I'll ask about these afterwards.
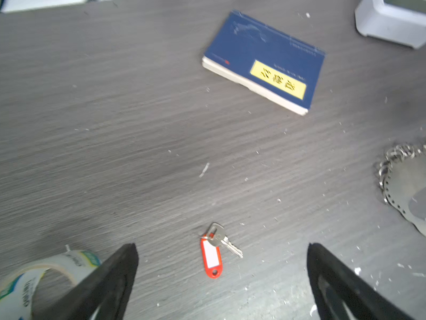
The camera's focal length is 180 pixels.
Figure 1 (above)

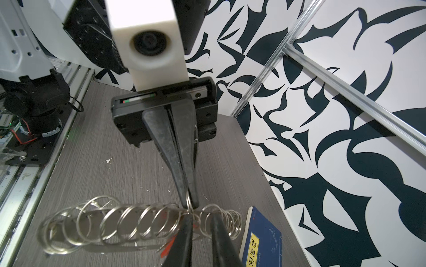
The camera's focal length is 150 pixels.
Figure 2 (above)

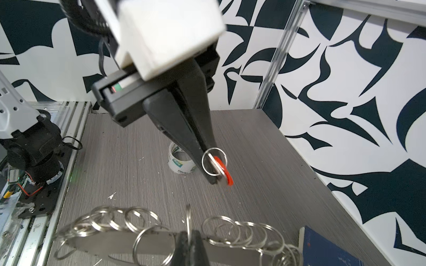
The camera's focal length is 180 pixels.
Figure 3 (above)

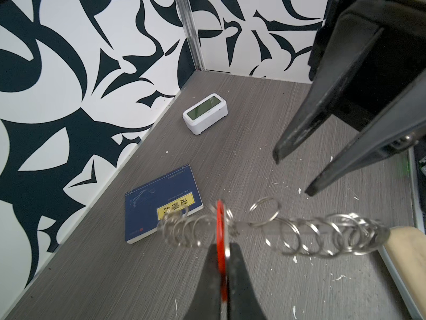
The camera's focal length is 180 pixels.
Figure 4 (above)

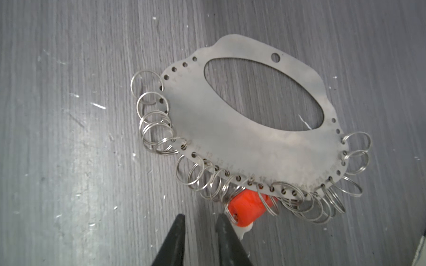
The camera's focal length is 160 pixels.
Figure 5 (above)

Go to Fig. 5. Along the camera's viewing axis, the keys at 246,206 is 121 millimeters out.
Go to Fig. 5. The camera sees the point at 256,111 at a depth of 140 millimeters.
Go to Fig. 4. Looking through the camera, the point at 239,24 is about 607 millimeters away.
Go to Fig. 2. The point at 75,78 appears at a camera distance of 523 millimeters.
